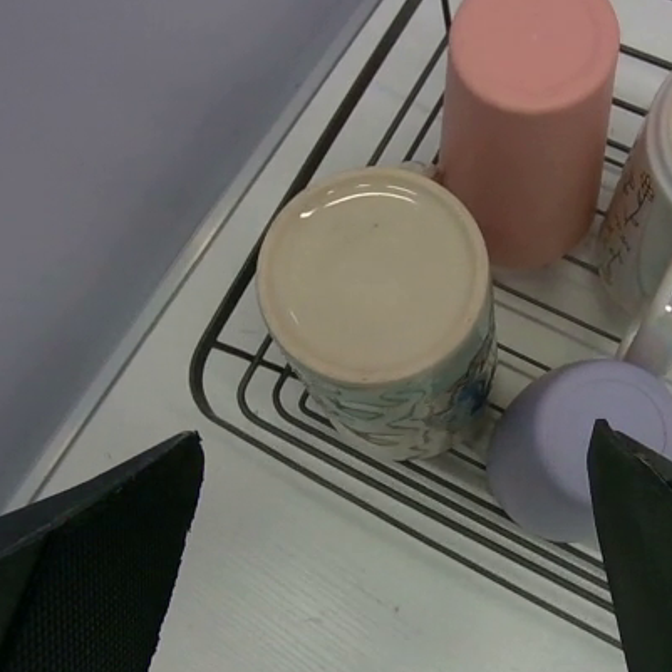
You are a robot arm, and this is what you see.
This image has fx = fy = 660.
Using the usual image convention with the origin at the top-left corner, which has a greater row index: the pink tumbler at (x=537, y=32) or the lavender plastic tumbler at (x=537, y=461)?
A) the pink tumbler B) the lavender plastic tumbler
B)
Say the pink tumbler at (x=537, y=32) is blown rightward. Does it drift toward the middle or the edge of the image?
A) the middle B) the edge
B)
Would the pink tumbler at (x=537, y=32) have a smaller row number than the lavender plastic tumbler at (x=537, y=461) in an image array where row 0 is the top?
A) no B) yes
B)
